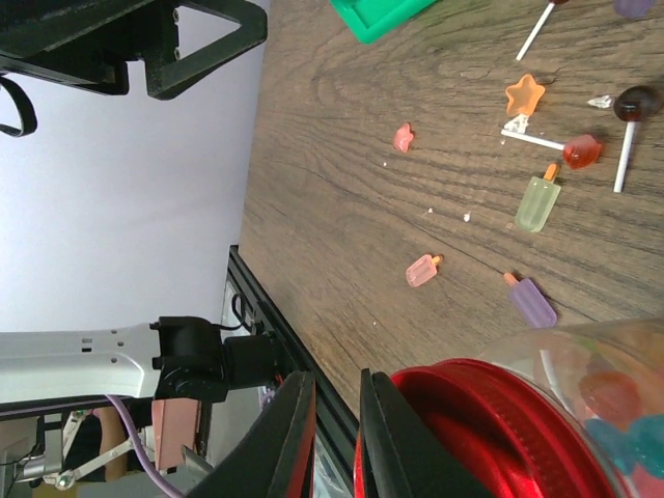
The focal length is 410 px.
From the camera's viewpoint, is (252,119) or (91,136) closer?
(91,136)

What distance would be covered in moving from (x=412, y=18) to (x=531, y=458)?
0.314 m

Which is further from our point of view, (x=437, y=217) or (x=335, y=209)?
(x=335, y=209)

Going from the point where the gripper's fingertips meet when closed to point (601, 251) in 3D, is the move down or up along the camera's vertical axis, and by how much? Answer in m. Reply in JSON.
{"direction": "up", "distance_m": 0.033}

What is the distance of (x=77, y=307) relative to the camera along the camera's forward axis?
2.214 ft

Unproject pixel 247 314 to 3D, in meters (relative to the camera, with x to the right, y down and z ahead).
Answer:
(-0.131, 0.105, 0.642)

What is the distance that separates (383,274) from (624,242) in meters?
0.176

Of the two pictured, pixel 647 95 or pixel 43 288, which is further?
pixel 43 288

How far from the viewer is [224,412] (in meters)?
0.768

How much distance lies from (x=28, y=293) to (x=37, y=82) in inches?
12.56

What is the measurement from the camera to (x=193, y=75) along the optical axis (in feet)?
0.723

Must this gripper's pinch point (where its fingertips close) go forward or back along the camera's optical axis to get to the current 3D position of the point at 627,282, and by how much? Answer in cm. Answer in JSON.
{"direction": "forward", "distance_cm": 7.3}

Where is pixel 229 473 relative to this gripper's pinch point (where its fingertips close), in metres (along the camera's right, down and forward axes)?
(-0.015, -0.004, -0.041)

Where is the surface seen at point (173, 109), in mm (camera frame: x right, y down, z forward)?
(-246, -220, 635)

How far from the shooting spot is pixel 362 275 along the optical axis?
0.351 meters

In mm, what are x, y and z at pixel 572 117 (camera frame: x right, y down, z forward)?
(115, -62, 191)

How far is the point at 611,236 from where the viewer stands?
17.4 centimetres

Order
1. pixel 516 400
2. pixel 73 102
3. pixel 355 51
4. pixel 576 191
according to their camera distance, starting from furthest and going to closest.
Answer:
pixel 73 102, pixel 355 51, pixel 576 191, pixel 516 400

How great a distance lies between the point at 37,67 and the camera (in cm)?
16.5

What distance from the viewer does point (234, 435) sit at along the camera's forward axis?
706 mm

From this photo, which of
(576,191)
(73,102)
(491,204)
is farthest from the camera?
(73,102)

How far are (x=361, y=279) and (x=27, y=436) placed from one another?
0.912 m

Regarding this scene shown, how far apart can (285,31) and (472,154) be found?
0.395 metres

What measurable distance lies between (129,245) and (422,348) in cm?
56.9

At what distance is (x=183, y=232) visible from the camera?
70.7cm

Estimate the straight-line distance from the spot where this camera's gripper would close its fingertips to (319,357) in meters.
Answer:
0.338

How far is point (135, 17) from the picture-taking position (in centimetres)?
22.0
